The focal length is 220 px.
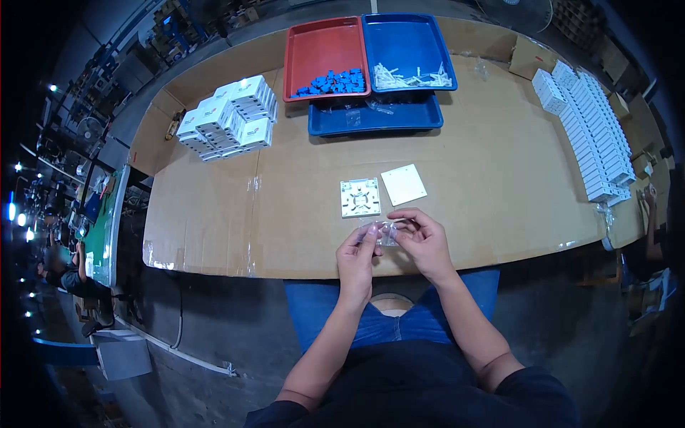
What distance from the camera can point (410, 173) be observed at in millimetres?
508

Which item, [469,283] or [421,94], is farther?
[421,94]

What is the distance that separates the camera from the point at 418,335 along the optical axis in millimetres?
413

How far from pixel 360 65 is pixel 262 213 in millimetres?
501

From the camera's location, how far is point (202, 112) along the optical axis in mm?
454

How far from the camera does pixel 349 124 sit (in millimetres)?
560

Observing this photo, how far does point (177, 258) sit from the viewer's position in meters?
0.547

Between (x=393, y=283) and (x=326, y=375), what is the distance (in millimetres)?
883

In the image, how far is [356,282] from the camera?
0.353 metres

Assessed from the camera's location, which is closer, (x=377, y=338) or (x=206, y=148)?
(x=377, y=338)

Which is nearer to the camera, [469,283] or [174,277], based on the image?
[469,283]

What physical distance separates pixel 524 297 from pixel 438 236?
4.207ft

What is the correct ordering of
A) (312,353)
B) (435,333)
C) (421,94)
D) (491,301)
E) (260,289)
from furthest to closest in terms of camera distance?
(260,289) → (421,94) → (491,301) → (435,333) → (312,353)

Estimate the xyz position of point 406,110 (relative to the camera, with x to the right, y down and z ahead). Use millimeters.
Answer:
(164, -308, 549)

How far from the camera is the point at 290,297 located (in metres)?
0.535

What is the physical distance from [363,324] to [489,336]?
28.2 centimetres

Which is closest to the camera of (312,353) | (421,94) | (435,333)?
(312,353)

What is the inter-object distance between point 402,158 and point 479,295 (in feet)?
1.275

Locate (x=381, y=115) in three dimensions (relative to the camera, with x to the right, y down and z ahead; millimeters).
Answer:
(90, -285, 550)

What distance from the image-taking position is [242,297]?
1.206 metres

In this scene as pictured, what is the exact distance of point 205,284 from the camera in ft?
4.148

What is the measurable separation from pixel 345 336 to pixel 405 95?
2.078 feet

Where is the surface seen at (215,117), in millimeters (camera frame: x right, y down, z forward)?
(-339, -261, 441)
